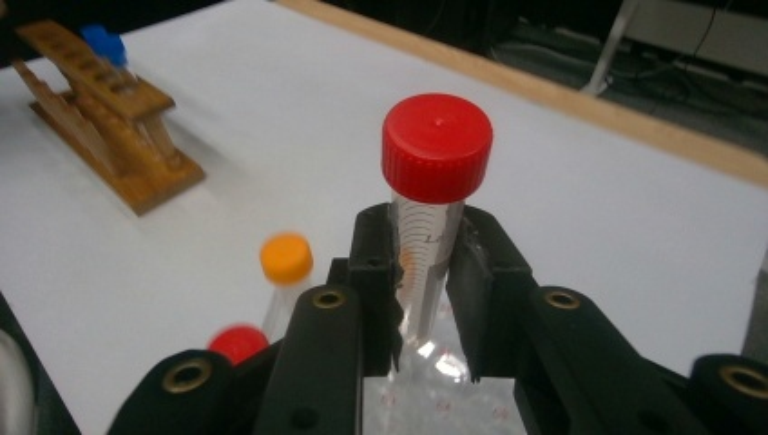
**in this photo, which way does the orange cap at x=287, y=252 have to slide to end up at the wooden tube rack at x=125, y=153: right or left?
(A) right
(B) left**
(B) left

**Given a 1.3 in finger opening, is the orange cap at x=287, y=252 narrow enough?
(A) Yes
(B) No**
(A) Yes

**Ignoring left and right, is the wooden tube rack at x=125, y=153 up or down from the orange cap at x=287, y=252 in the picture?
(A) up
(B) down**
(A) up

